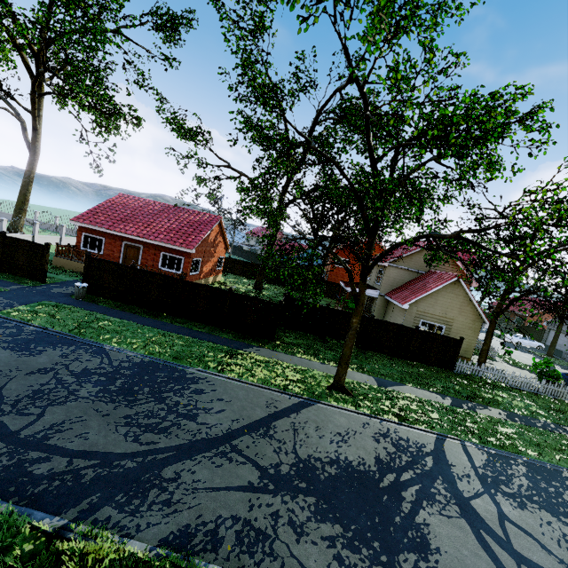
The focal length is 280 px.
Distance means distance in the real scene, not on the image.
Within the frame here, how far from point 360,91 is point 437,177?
3.78 metres

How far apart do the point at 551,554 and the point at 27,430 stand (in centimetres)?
1359

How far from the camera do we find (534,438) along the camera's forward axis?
42.2 feet

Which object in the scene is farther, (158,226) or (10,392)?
(158,226)

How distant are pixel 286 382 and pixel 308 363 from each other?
9.39ft

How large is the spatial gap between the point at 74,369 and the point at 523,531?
1459 centimetres

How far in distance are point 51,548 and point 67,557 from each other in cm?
40

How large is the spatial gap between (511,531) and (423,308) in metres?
16.8

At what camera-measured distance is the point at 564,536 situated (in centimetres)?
783

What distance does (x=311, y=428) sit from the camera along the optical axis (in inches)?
393

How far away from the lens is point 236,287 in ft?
102

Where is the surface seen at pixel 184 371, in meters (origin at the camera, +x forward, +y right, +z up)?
(11.79, -4.14, -3.63)

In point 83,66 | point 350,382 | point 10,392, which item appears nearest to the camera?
point 10,392

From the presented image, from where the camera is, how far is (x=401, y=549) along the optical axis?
6.37 meters

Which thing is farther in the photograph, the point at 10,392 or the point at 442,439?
the point at 442,439

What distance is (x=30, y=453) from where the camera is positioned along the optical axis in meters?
6.55

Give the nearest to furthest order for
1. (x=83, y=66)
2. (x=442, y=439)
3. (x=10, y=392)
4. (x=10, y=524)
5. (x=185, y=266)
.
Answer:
(x=10, y=524) → (x=10, y=392) → (x=442, y=439) → (x=185, y=266) → (x=83, y=66)

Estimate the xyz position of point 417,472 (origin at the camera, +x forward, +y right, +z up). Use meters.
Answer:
(9.00, 4.23, -5.98)

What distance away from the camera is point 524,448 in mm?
11828

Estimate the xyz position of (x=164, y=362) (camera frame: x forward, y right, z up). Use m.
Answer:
(12.14, -5.10, -3.36)

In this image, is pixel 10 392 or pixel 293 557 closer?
pixel 293 557

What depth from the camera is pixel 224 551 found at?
5512 mm

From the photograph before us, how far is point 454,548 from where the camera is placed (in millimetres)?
6719
